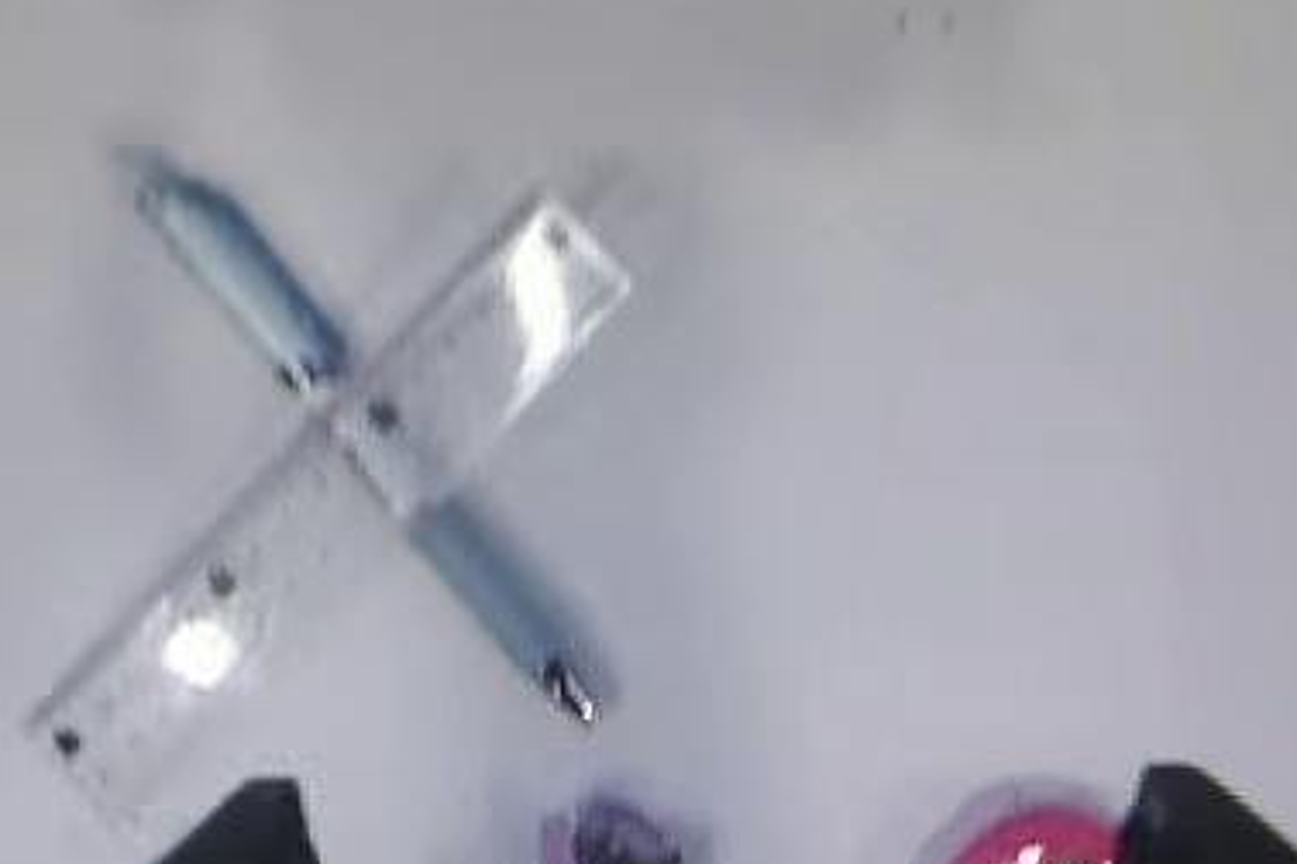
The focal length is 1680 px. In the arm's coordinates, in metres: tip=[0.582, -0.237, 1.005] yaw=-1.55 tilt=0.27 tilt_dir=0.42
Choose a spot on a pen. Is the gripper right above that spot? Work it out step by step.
Pen: at (211, 235)
Where the gripper would land: (796, 401)
Gap right in the picture ≈ -0.114 m
Gap up in the picture ≈ 0.031 m
Picture right, in the arm's axes = (cos(yaw), sin(yaw)) = (cos(-1.55), sin(-1.55)) = (0.021, -1.000)
Picture up, in the arm's axes = (-sin(yaw), cos(yaw)) = (1.000, 0.021)
Move = gap right * picture right + gap up * picture up = -0.114 * (0.021, -1.000) + 0.031 * (1.000, 0.021) = (0.029, 0.115) m
Target = tip + move = (0.582, -0.237) + (0.029, 0.115) = (0.611, -0.122) m
Length of the move = sqrt(0.029^2 + 0.115^2) = 0.119 m
Lined up (within 0.02 m)? 0.119 >= 0.02, so no
